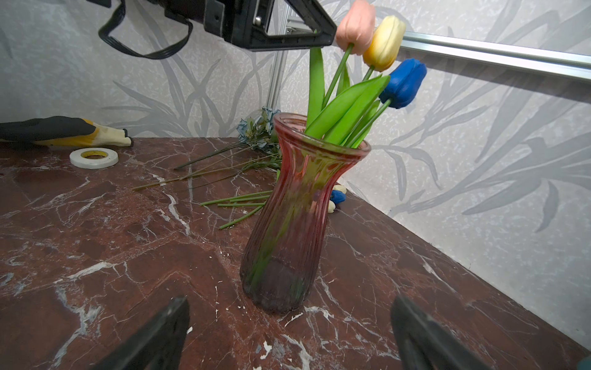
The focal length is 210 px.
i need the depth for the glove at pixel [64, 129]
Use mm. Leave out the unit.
413
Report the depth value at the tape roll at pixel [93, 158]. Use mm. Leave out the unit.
429
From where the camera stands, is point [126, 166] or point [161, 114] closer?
point [126, 166]
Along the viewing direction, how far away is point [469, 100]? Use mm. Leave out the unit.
464
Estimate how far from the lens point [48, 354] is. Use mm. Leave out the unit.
184
